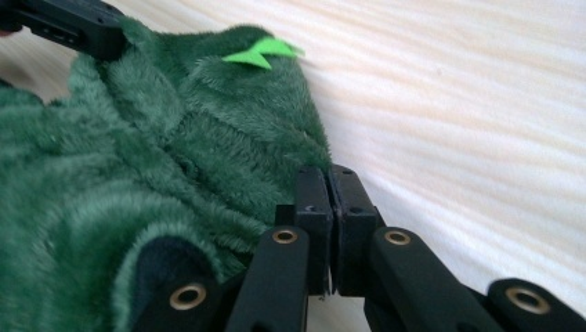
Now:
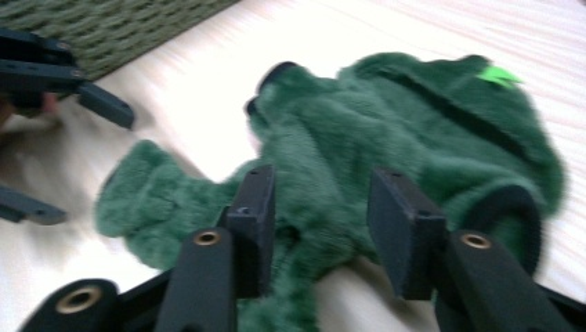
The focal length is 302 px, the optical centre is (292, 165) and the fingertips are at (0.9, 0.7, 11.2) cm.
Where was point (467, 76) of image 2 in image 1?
[208, 61]
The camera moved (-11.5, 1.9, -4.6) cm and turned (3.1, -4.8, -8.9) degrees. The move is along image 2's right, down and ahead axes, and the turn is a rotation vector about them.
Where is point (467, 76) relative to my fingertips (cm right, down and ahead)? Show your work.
In image 1: (208, 61)
Lens distortion: small
Without the rotation = (208, 61) rotated by (-3.1, 4.8, 8.9) degrees = (251, 71)
Shift in x = 251 - 467 = -216 px
Pixels from centre = 251 - 292 = -41 px
Depth = (focal length · move right - pixels from centre · move ahead) / shift = (302 · (-11.5) - (-41) · (-4.6)) / (-216) = (-3473 - 188.6) / (-216) = -3661.6 / (-216) = 17.0 cm
Right of the camera = (x - centre x) · depth / focal length = (467 - 292) · 17.0 / 302 = 9.9 cm
Down from the camera = (y - centre y) · depth / focal length = (76 - 165) · 17.0 / 302 = -5.0 cm
Offset = (right, down, depth) - fingertips = (9.9, -5.0, 17.0) - (0.9, 0.7, 11.2) = (9.0, -5.7, 5.8) cm
Between the fingers? no
